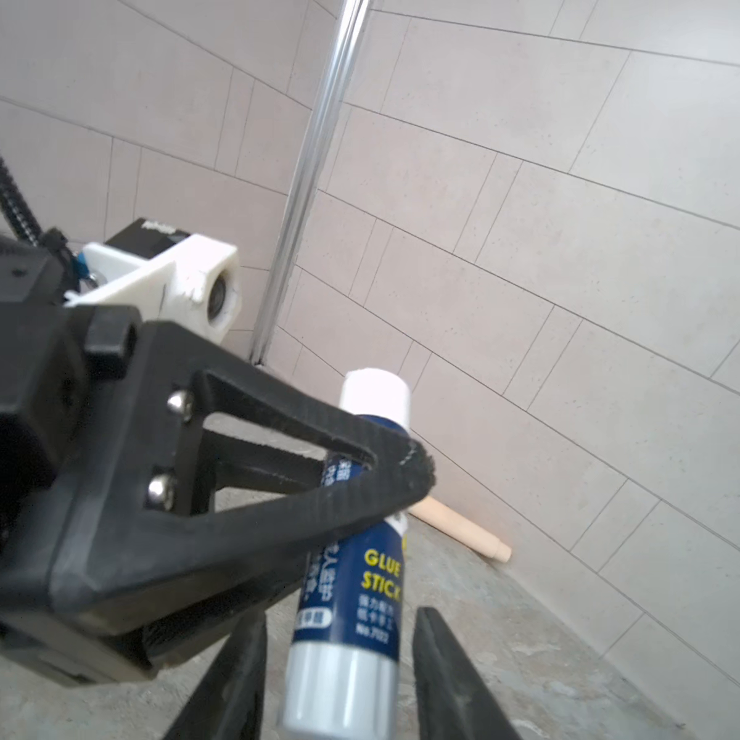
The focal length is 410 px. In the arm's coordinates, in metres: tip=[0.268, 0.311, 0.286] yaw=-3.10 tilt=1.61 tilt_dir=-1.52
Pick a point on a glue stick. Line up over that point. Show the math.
Glue stick: at (379, 577)
Going straight down, the gripper lands at: (326, 636)
Gap right in the picture ≈ 0.008 m
Gap up in the picture ≈ 0.007 m
Picture right, in the arm's axes = (cos(yaw), sin(yaw)) = (cos(-3.10), sin(-3.10)) = (-0.999, -0.042)
Picture up, in the arm's axes = (-sin(yaw), cos(yaw)) = (0.042, -0.999)
Move = gap right · picture right + gap up · picture up = 0.008 · (-0.999, -0.042) + 0.007 · (0.042, -0.999) = (-0.008, -0.007) m
Target = tip + move = (0.268, 0.311) + (-0.008, -0.007) = (0.260, 0.304) m
Distance to move = √((-0.008)² + (-0.007)²) = 0.011 m
Lined up before the move (within 0.02 m)? 0.011 < 0.02, so yes
